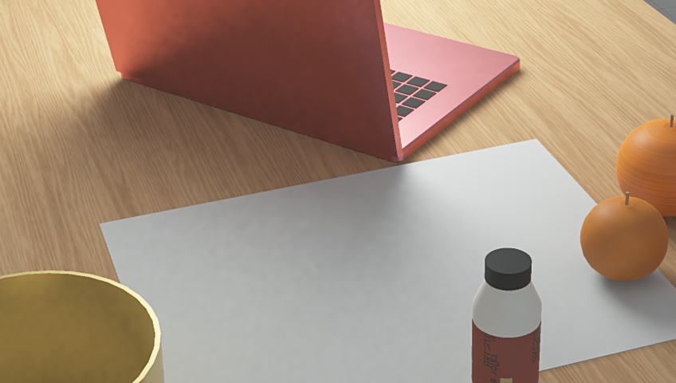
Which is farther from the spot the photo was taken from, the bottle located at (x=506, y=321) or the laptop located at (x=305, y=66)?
I think the laptop.

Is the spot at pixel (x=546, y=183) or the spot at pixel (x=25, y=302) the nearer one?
The closer one is the spot at pixel (x=25, y=302).

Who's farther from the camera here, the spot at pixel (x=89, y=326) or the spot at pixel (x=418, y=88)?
The spot at pixel (x=418, y=88) is further away.

